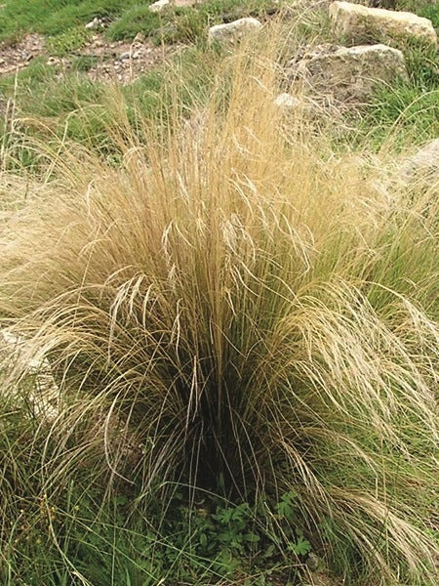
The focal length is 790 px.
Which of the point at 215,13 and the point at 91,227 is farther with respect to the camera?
the point at 215,13

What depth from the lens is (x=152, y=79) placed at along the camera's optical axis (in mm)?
5625

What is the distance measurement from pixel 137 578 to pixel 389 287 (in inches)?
46.1

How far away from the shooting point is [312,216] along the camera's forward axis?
2.30 metres

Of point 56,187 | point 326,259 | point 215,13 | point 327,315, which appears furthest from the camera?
point 215,13

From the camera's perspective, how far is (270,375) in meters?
2.05

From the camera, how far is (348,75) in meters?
4.85

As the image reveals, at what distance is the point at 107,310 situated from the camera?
2121 mm

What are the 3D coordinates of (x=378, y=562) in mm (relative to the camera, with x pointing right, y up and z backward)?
(397, -672, -1968)

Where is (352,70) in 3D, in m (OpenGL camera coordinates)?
(0.82, 1.37, -4.87)

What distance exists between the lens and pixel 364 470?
2.05 m

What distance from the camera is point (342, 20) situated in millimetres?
5461

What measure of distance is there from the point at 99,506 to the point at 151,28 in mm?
5826

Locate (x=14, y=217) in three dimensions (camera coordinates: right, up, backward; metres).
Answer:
(-0.64, 0.23, -2.43)

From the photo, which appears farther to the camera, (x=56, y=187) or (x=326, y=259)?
(x=56, y=187)

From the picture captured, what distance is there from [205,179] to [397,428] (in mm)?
861

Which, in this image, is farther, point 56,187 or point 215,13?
point 215,13

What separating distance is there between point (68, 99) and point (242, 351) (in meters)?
3.73

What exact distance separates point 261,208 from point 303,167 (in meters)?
0.43

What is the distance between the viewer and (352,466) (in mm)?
2078

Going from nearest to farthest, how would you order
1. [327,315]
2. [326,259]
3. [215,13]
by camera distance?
[327,315]
[326,259]
[215,13]

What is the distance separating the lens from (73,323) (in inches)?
77.6

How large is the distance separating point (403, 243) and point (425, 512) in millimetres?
878
